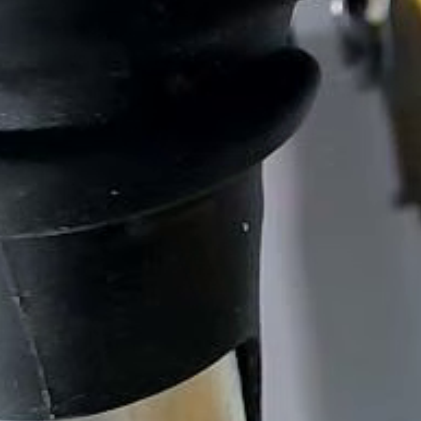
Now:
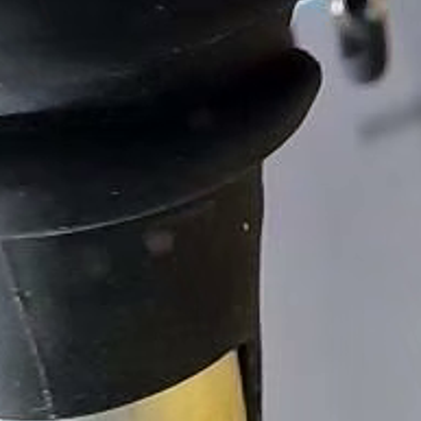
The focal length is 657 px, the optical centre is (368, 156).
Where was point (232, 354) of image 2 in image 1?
on the gripper
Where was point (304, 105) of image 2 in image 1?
on the gripper
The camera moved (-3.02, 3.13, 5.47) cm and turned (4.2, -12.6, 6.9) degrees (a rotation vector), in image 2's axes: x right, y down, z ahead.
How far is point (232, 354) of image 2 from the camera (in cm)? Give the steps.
Match in image 1: it moves with the camera, so can't triangulate
Depth ≈ 8.2 cm
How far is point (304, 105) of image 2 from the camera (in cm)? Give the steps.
Match in image 1: it moves with the camera, so can't triangulate
Depth ≈ 7.7 cm
